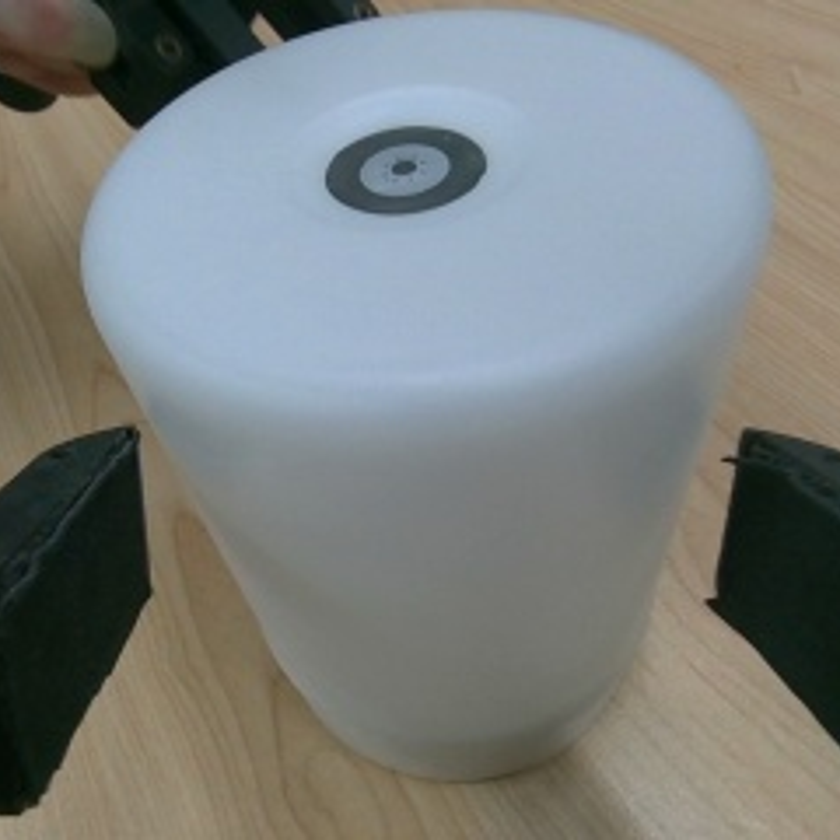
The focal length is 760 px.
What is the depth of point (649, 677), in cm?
16.5
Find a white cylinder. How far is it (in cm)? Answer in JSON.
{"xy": [425, 236], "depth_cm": 7.1}
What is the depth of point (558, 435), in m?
0.06
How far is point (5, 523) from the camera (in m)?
0.07
